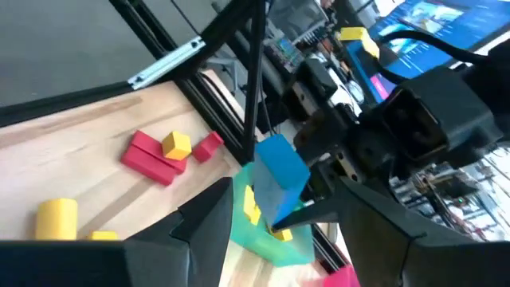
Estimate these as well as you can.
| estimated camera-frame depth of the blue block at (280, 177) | 12.6 centimeters |
